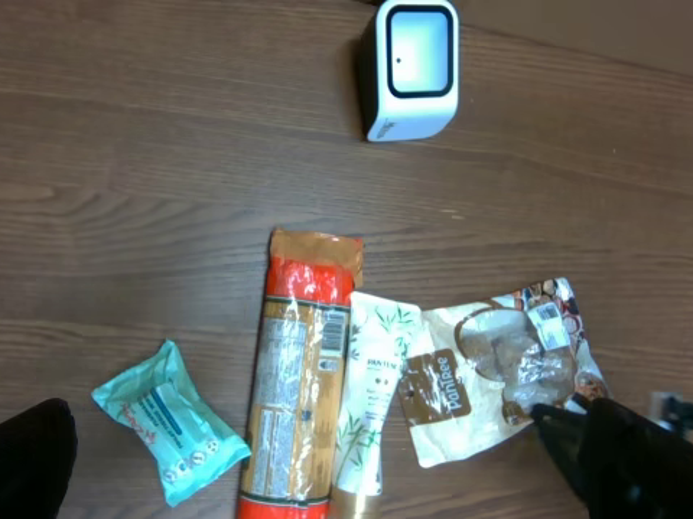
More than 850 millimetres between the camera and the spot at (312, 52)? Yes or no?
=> no
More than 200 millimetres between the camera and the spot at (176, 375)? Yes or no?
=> yes
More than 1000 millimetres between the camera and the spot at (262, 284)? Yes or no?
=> no
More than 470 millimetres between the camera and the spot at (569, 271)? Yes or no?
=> yes
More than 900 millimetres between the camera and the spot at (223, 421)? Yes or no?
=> no
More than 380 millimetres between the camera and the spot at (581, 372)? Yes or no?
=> yes
